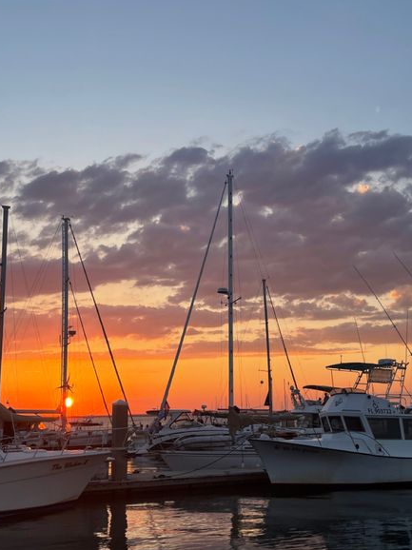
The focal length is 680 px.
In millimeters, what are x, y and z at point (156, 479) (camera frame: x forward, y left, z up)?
(28023, 2026, -8366)

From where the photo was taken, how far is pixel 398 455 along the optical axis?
30.5 m

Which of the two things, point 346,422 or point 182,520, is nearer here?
point 182,520

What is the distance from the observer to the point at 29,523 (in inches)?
850

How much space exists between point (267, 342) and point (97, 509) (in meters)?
32.6

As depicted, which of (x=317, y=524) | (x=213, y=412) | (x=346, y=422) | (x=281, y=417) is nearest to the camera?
(x=317, y=524)

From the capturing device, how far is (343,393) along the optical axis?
31857 millimetres

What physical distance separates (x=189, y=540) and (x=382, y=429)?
14.6 m

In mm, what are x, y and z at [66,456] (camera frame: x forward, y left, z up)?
(23920, 4887, -6337)

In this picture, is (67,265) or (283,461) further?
(67,265)

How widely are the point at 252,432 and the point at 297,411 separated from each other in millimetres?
7441

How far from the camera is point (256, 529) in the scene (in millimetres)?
20624

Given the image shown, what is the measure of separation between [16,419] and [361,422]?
1759cm

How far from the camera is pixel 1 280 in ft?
106

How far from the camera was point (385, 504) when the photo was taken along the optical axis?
2552cm

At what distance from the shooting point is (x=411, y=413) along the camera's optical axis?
107 feet

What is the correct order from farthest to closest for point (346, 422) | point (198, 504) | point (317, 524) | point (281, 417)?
point (281, 417) → point (346, 422) → point (198, 504) → point (317, 524)

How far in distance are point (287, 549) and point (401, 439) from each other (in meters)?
15.0

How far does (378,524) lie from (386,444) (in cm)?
972

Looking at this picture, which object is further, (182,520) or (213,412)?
(213,412)

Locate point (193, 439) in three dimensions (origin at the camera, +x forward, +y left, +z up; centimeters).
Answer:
(3688, 67, -886)

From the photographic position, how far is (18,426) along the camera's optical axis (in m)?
39.7

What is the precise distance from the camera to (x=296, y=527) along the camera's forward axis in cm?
2086
